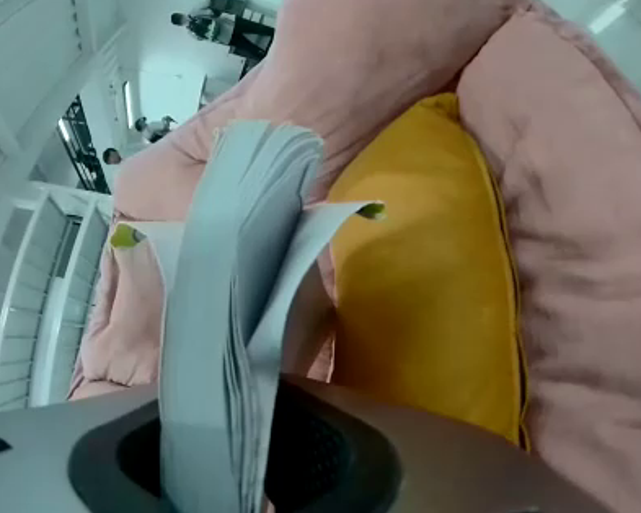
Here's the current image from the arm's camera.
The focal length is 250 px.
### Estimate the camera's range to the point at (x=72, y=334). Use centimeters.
120 centimeters

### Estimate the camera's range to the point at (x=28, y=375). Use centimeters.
101 centimeters

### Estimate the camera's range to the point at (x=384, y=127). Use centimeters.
24 centimeters

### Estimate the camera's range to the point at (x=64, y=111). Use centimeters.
171 centimeters

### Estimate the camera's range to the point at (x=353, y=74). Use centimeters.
19 centimeters

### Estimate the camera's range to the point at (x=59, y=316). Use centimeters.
99 centimeters

